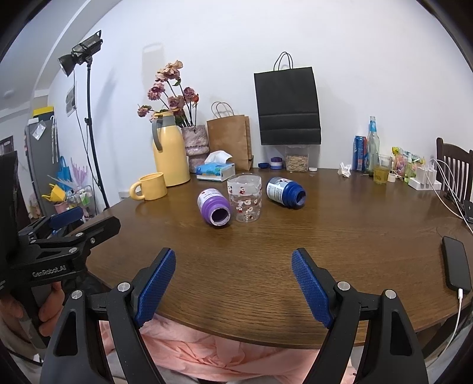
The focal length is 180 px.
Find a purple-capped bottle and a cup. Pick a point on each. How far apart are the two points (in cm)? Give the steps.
Purple-capped bottle: pixel (214, 207), depth: about 35.7 cm
Cup: pixel (244, 187), depth: about 35.1 cm
Gap in the image plane: about 6.9 cm
Depth gap = 35.7 - 35.1 = 0.6 cm
Straight-line distance = sqrt(gap in the image plane^2 + depth gap^2) = sqrt(6.9^2 + 0.6^2) = 6.9 cm
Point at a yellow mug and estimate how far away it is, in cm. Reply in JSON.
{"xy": [153, 184], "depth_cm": 58.1}
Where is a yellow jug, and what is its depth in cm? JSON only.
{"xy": [168, 141], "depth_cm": 65.9}
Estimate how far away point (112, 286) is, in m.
0.225
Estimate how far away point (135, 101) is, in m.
0.972
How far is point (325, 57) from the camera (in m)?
0.564
